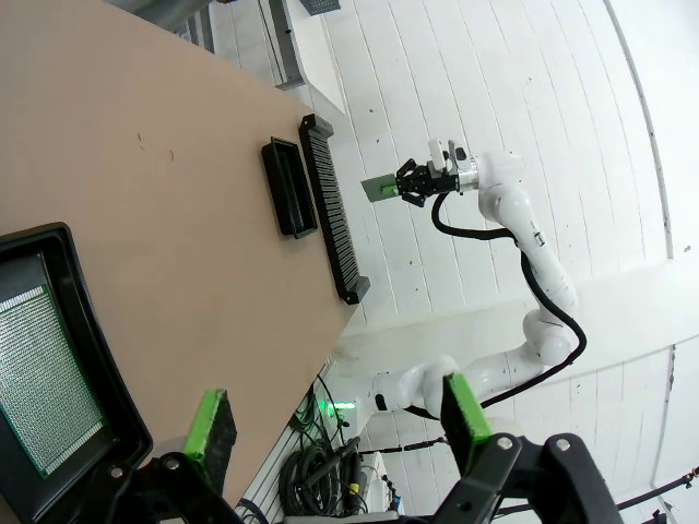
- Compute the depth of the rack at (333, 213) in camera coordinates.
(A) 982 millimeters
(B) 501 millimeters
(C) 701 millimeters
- (A)
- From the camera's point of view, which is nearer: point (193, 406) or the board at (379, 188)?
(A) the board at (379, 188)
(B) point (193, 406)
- (B)
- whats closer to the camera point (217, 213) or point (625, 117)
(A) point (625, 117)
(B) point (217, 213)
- (B)
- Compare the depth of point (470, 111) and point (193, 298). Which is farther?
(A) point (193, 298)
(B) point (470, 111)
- (B)
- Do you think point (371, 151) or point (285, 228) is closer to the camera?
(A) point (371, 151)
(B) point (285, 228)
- (B)
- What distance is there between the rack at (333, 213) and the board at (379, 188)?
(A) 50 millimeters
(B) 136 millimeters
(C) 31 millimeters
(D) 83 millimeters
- (B)
